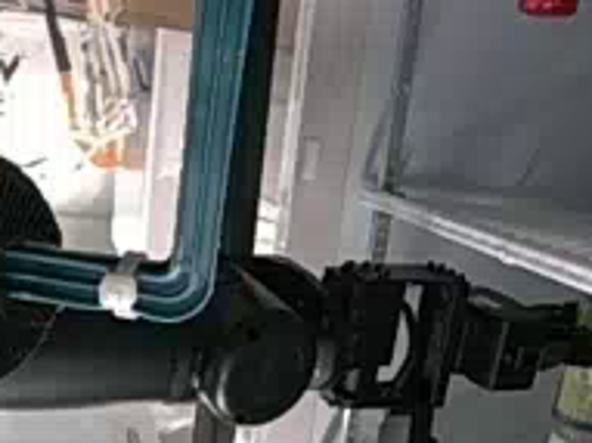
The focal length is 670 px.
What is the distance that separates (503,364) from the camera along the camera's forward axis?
403 mm

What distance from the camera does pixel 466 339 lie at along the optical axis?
409 millimetres

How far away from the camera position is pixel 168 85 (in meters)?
1.209

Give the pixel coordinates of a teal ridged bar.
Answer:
(230, 88)

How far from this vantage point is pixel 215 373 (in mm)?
351

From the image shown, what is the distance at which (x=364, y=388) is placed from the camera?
0.407m

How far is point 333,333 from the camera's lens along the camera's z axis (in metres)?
0.400
